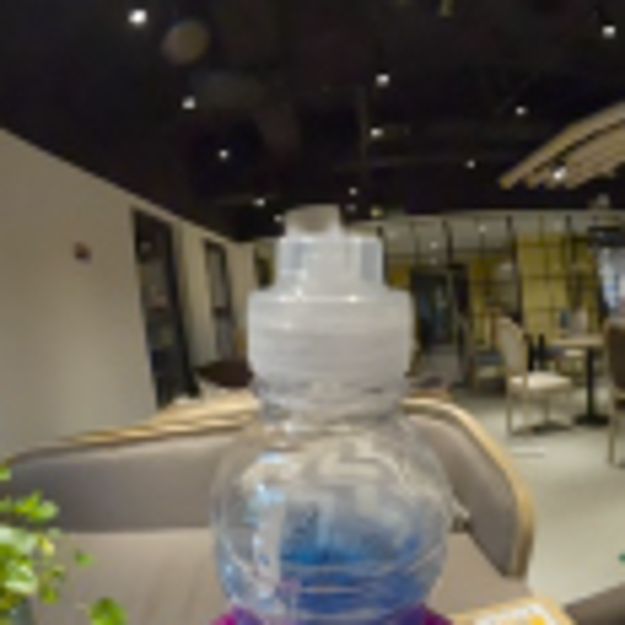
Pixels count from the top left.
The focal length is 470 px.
The z-distance from the camera to the spot at <105, 255> is 3.14 meters.
The distance between the lens and the spot at <277, 175> is 5.51 meters.
From the look of it, the spot at <110, 390> is 2.91 meters from the camera.
From the viewpoint of this photo, the spot at <606, 223> is 5.99 meters away.
